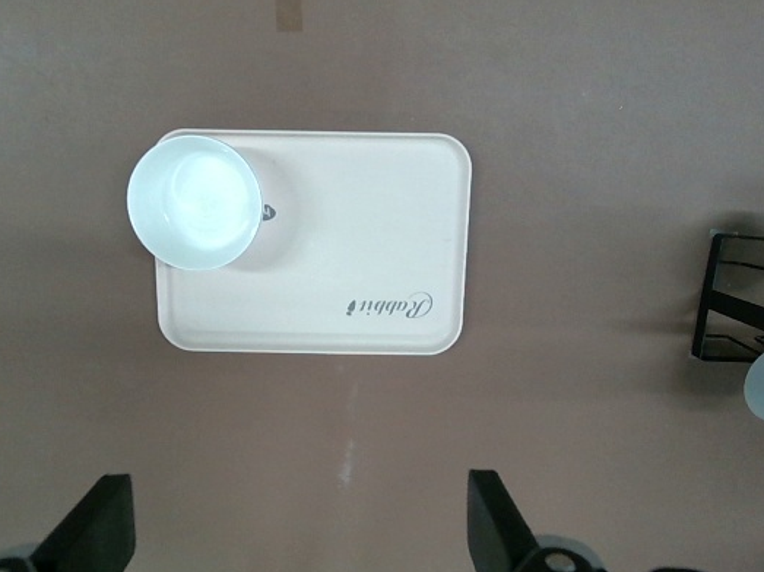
What's the sideways correction so the jaws line up with the white bowl at (193, 190)?
[A] right 128 millimeters [B] left 128 millimeters
=> B
Which way, up or down in the wrist camera picture, should the jaws move so they point straight at the white bowl at (193, 190)?
[A] down [B] up
=> B
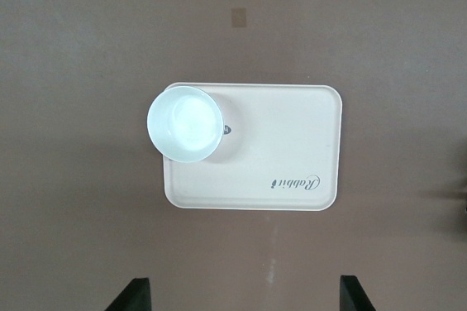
What's the sideways correction so the jaws line up with the white bowl at (184, 117)?
[A] left 128 millimeters [B] right 128 millimeters
=> A
Which way, up or down in the wrist camera picture, should the jaws move so they point straight at the white bowl at (184, 117)?
[A] up [B] down
=> A
